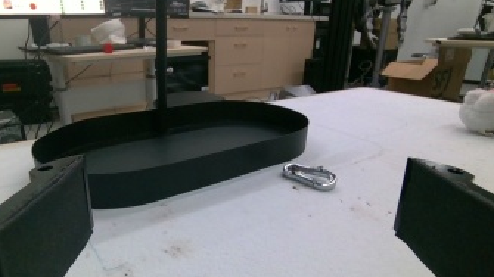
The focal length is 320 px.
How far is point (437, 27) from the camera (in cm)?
427.0
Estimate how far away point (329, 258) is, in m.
0.195
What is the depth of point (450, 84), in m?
2.150
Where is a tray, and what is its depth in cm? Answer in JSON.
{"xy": [159, 153], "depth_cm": 34.6}
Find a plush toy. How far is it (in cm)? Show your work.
Location: (490, 111)
Edge pixels: (491, 90), (491, 134)
Apparent size = 134 - 90 = 44 px
True size: about 5.8 cm
Depth = focal length * true size / apparent size = 320 * 5.8 / 44 = 42.2 cm
